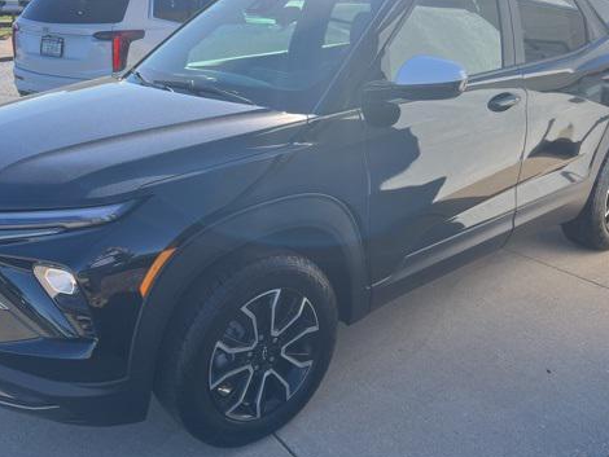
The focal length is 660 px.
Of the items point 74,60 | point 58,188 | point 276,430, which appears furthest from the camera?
point 74,60

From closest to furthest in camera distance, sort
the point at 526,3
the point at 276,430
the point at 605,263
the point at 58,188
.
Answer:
the point at 58,188
the point at 276,430
the point at 526,3
the point at 605,263

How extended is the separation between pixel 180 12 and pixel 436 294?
14.5 ft

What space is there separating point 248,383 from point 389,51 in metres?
1.53

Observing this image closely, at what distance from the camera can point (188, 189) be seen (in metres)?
2.21

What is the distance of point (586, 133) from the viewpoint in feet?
12.7

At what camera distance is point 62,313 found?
207 centimetres

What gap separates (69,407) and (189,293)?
53cm

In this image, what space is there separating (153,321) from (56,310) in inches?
12.1

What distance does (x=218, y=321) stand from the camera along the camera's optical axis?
2327mm

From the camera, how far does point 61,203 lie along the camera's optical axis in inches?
82.5

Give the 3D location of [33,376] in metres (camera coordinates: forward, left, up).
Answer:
(2.14, 0.88, -0.48)

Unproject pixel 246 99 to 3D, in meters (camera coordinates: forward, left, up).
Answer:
(2.81, 0.25, 0.56)

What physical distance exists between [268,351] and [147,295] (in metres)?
0.67

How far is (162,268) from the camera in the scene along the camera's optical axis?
2.13 metres

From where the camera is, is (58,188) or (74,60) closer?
(58,188)

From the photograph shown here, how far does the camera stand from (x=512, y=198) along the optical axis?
139 inches

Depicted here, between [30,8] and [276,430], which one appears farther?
[30,8]

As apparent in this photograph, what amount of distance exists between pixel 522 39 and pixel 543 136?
53 centimetres

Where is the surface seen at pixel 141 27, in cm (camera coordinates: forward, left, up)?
(623, 157, 193)

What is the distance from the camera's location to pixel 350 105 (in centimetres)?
267

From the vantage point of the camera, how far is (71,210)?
208cm

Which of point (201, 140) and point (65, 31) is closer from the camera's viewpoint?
point (201, 140)
